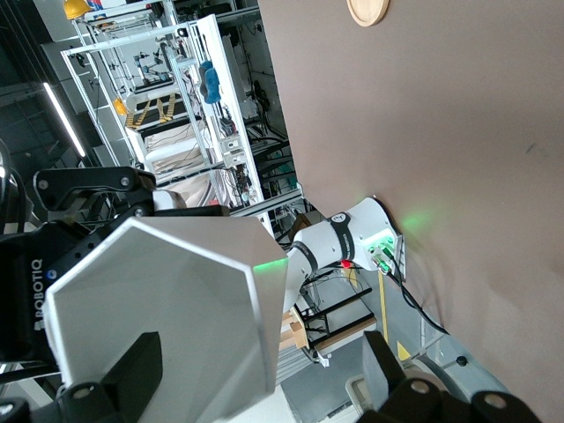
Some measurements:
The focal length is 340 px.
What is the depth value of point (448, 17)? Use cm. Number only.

51.8

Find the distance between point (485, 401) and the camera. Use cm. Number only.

9.4

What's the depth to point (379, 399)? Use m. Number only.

0.120

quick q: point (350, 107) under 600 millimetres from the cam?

nope

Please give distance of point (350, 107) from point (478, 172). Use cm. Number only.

42.8

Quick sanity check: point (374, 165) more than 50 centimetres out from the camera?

yep

